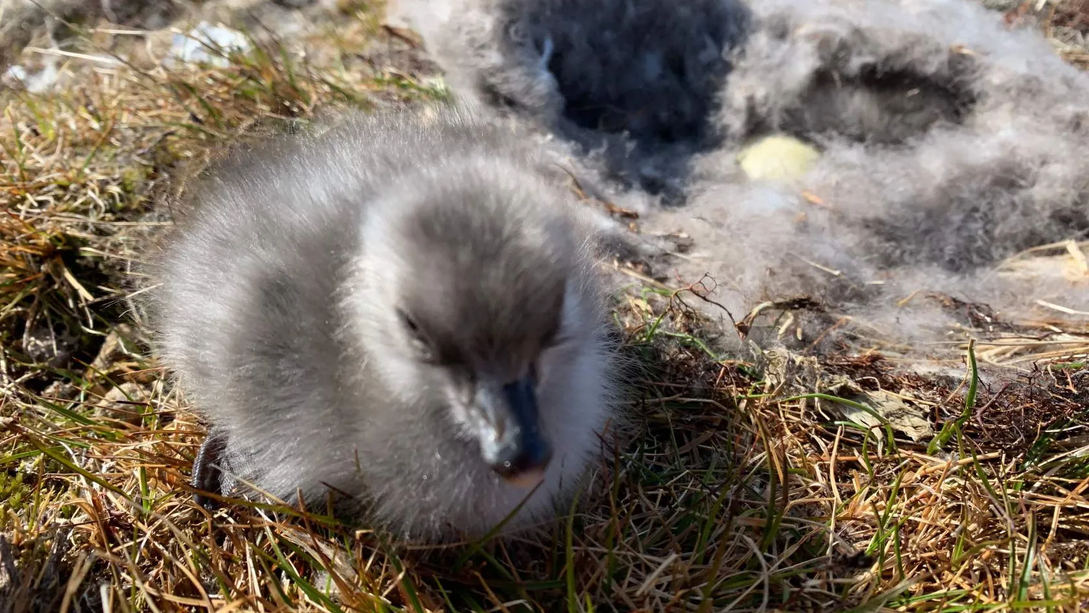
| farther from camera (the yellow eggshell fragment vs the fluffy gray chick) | the yellow eggshell fragment |
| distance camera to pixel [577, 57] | 38 centimeters |
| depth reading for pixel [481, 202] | 20 centimeters |
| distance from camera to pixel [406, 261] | 20 centimeters |
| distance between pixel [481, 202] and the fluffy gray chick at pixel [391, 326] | 3 centimeters |
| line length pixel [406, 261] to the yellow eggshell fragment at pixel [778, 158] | 23 centimeters |
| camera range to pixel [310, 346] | 22 centimeters |
